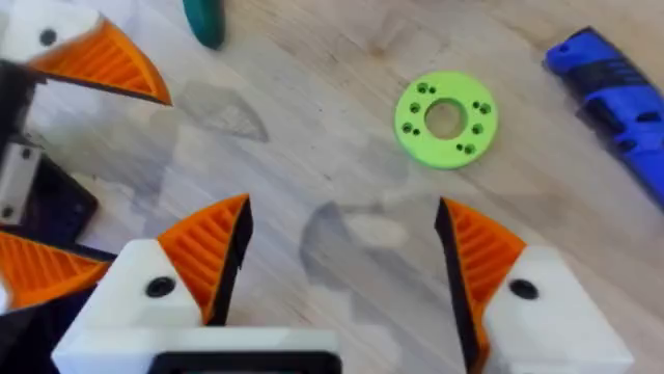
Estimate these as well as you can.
Is the surface at <297, 68> nearer to the camera than the surface at <56, 39>, or the other way round? Tell me briefly.

The surface at <56, 39> sits closer.

is the surface at <65, 21> nearer to camera compared to the surface at <330, 116>

Yes

Depth to the surface at <246, 278>, please. Tell me briefly.

Close to 38.2 cm.

Distance of the surface at <56, 39> relative to the surface at <297, 68>? Tell me briefly.

Just about 20.3 cm.

Give the depth of the surface at <407, 114> relative to the camera. Tell me briefly.

34.3 cm or so.

How far does the camera sit from the surface at <466, 128>? Tell me briefly.

Looks like 33.6 cm.

Straight-line distance, the surface at <65, 21> to the surface at <330, 116>? Tell me briefly.

Around 21.6 cm, point to point.

Measure how far the surface at <246, 278> and the surface at <407, 114> are from each other. Tell me briefly.

Around 22.4 cm, point to point.

